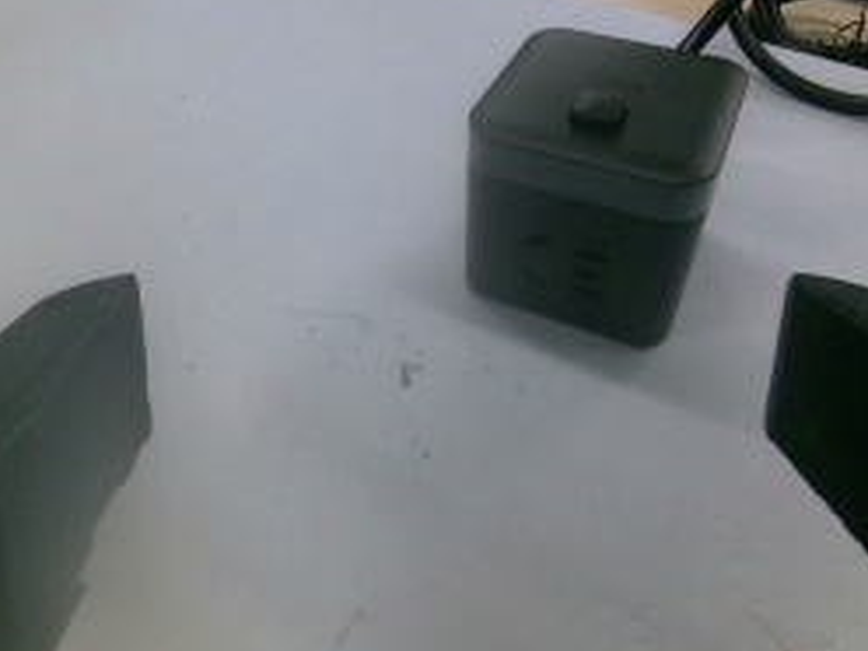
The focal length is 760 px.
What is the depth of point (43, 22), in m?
0.36
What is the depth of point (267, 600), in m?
0.16
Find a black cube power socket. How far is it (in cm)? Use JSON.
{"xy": [607, 113], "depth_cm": 17.9}
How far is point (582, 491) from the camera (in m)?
0.17
